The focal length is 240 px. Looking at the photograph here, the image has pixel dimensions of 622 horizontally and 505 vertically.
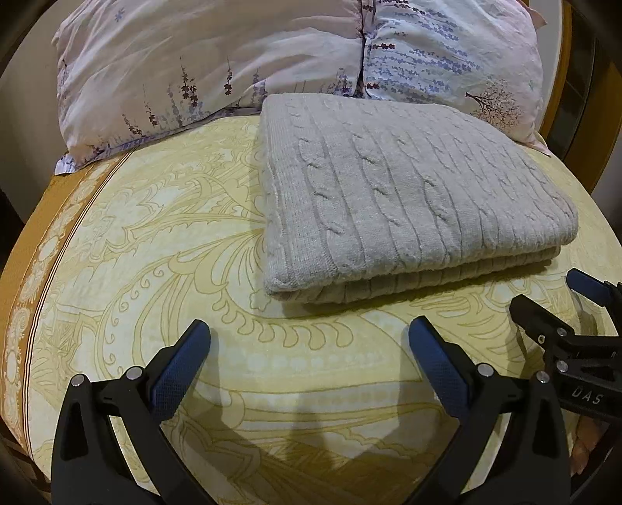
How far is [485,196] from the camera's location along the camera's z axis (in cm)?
11.2

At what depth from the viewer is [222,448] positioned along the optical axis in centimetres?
7.6

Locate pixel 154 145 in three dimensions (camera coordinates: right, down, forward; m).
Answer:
(-0.223, -0.154, 0.266)

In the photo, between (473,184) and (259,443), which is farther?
(473,184)

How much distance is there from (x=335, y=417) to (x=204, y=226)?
0.144 meters

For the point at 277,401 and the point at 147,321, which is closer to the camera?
the point at 277,401

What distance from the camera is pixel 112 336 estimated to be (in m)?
0.104

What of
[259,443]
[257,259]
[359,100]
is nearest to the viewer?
[259,443]

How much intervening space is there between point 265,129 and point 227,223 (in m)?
0.070

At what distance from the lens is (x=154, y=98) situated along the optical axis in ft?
0.713

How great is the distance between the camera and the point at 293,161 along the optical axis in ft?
0.389

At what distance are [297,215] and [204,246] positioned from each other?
0.256 feet

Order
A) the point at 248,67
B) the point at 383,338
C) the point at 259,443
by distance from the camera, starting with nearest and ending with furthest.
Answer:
the point at 259,443 → the point at 383,338 → the point at 248,67

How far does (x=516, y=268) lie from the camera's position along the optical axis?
5.28 inches

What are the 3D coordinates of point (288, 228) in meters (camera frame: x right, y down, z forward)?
(-0.009, -0.010, 0.103)

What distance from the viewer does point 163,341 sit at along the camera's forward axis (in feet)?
0.351

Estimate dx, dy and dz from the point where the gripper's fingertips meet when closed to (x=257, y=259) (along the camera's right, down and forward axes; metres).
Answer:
(-0.031, -0.031, 0.010)

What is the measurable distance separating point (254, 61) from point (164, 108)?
0.444ft

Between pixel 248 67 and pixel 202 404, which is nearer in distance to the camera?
pixel 202 404

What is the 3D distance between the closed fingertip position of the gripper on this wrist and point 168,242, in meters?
0.111

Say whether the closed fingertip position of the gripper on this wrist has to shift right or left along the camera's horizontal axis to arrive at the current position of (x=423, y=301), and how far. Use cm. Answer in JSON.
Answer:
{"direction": "right", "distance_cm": 6.4}

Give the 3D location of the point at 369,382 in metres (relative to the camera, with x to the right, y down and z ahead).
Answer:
(0.028, 0.060, 0.097)

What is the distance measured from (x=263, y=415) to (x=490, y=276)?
0.161 m

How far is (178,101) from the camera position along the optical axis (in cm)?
23.6

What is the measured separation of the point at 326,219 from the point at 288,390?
0.259ft

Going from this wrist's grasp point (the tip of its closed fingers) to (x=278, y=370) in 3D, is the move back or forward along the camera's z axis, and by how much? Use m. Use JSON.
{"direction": "back", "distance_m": 0.029}

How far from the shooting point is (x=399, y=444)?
0.252 ft
